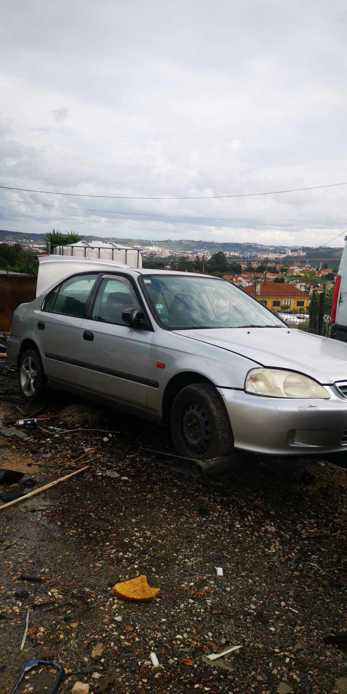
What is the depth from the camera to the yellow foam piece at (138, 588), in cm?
263.7
